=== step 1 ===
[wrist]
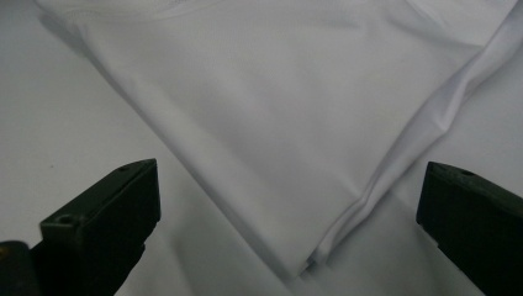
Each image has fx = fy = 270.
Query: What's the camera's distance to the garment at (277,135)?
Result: About 4.4 inches from the camera.
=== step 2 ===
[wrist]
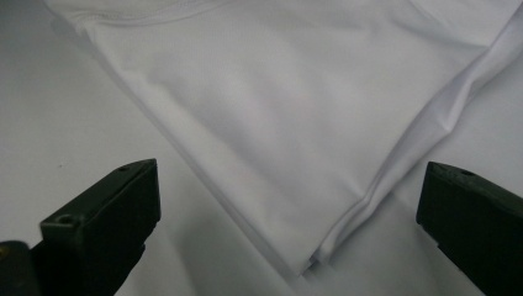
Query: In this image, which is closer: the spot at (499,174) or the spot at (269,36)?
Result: It looks like the spot at (499,174) is nearer.
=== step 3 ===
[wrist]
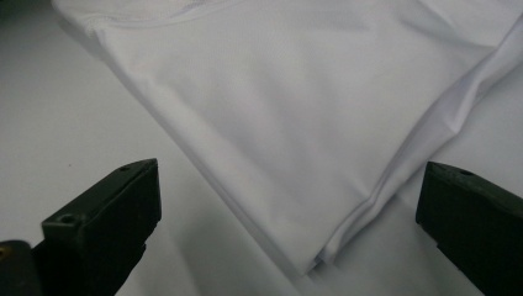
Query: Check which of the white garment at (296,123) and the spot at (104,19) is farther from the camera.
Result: That's the spot at (104,19).
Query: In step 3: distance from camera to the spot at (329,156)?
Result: Roughly 4.2 inches from the viewpoint.
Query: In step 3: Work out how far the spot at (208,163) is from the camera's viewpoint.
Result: The depth is 4.3 inches.
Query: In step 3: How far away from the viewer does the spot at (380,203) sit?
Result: Roughly 3.8 inches.
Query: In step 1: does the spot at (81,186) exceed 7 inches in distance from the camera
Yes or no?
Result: No
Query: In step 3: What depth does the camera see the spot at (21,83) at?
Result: The camera is 6.3 inches from the spot at (21,83).
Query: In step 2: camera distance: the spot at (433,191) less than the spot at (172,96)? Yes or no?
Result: Yes
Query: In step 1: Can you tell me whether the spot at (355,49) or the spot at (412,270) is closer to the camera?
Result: The closer one is the spot at (412,270).
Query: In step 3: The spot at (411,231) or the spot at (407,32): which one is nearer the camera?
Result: Looks like the spot at (411,231).
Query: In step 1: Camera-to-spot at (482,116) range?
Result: The camera is 4.6 inches from the spot at (482,116).
